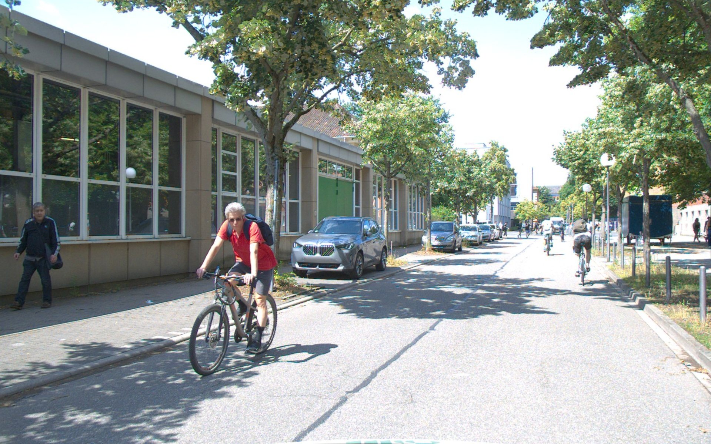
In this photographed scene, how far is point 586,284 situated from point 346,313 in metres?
7.61

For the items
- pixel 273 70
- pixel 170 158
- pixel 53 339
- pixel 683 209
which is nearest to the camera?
pixel 53 339

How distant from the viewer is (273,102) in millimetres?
11840

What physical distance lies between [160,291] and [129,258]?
1.25m

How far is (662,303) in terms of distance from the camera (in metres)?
10.7

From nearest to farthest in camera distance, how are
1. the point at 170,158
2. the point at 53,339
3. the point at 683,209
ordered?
the point at 53,339 → the point at 170,158 → the point at 683,209

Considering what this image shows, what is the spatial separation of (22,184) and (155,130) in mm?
3187

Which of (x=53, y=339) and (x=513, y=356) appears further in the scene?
(x=53, y=339)

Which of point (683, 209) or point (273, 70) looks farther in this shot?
point (683, 209)

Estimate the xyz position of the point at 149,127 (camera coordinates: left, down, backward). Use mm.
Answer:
(5924, -2415, -16735)

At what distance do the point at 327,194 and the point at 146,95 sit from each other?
12.9m

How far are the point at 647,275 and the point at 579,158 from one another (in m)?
21.8

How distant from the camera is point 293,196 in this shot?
75.9ft

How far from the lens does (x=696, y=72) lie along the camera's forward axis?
1262 cm

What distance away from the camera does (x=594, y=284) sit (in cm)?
1514

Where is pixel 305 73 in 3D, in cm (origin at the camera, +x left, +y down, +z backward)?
(109, -269, -1161)

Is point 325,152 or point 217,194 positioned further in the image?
point 325,152

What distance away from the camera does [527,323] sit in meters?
9.20

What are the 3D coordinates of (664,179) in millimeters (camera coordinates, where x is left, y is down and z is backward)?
(-18073, -2217, -35706)

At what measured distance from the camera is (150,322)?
29.9 feet

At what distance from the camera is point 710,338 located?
7351 mm

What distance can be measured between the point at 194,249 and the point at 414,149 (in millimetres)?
8382

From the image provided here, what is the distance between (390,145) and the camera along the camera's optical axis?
69.5ft
